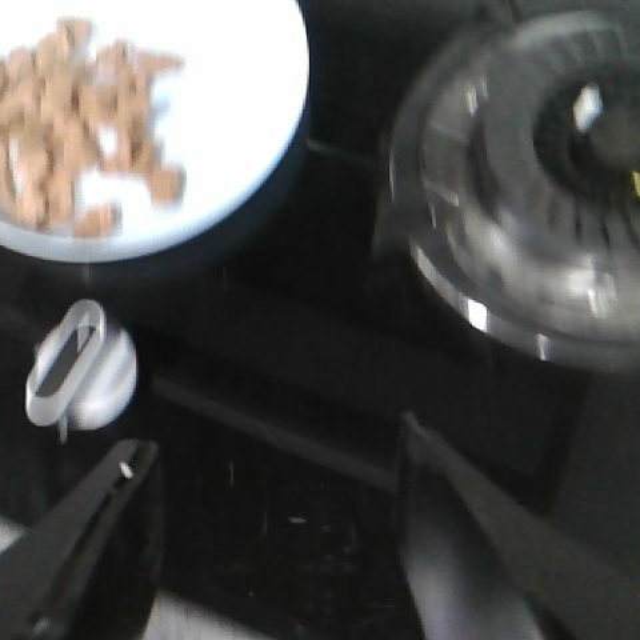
Relative to the jaws, the side-to-side position of the burner at pixel 567,174 is 0.119 m to the right.
Along the gripper's own axes, the meat at pixel 59,120 is offset from the fingertips by 0.101 m to the left, 0.043 m up and 0.226 m forward.
The forward offset of the burner at pixel 567,174 from the gripper's fingertips along the approach axis is 0.173 m.
